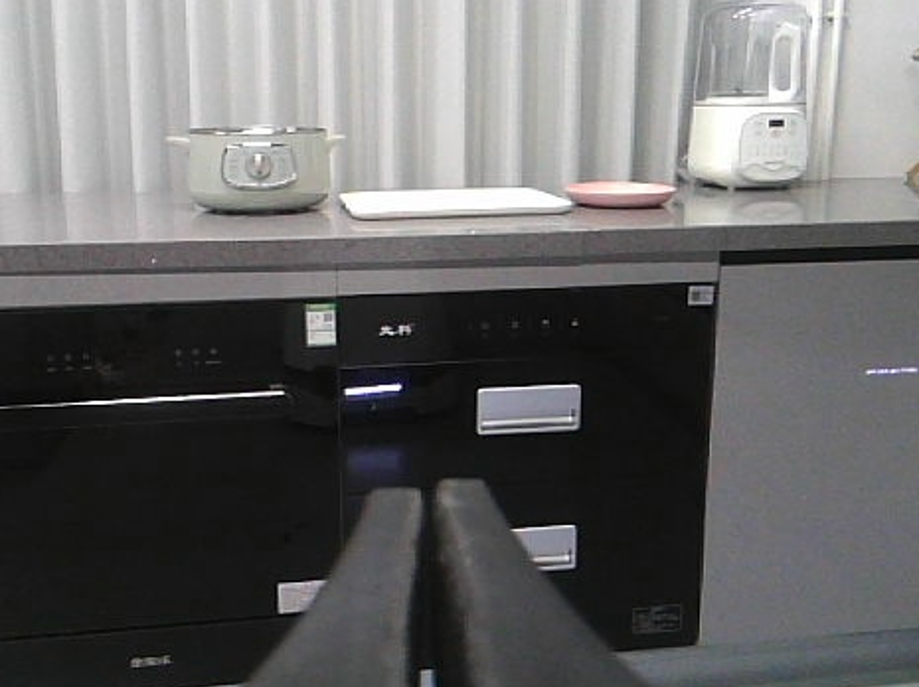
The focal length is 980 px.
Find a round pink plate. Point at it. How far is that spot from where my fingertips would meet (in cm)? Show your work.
Where the fingertips would meet: at (421, 549), depth ≈ 12.0 cm
Round pink plate: at (593, 192), depth ≈ 173.5 cm
Forward = object depth − fingertip depth = 173.5 − 12.0 = 161.5 cm
Right of the fingertips ≈ 30.9 cm
Down from the fingertips ≈ -23.2 cm
Straight-line distance = √(forward² + right² + down²) = √(161.5² + 30.9² + (-23.2)²) = 166.1 cm
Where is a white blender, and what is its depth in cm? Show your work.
Location: (748, 133)
Edge pixels: (697, 92), (804, 94)
Apparent span = √((804 − 697)² + (94 − 92)²) = 107 px
Physical span ≈ 20.8 cm
Distance = focal length × physical span ÷ apparent span = 980 × 20.8 ÷ 107 = 190.5 cm
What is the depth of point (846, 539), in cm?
164.4
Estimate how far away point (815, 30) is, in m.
2.060
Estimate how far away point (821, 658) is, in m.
1.703
